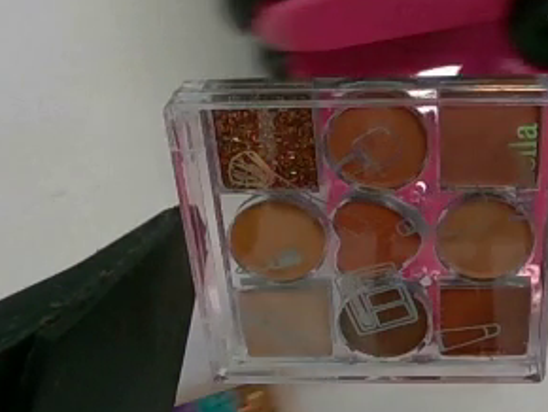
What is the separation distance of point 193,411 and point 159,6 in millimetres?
203

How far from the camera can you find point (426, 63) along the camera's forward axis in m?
0.289

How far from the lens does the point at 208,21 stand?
39.1 cm

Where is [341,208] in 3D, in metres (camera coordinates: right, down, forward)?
(0.012, 0.000, 0.128)

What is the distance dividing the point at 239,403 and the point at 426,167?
27.0 cm

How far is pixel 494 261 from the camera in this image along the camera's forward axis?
127 mm

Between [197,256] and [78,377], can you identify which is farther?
[197,256]

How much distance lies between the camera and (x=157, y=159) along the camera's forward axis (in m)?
0.389

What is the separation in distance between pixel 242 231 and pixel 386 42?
17.4 centimetres

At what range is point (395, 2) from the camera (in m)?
0.218

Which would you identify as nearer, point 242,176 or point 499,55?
point 242,176

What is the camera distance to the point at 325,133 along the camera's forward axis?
0.403 feet

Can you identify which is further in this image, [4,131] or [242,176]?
[4,131]

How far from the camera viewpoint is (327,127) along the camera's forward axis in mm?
122

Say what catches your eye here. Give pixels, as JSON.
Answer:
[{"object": "clear square eyeshadow palette", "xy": [371, 229]}]

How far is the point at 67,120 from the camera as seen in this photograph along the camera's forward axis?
0.398 meters

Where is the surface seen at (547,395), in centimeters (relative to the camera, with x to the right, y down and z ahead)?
(13.1, 9.2, 34.8)

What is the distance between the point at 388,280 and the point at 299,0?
0.357ft
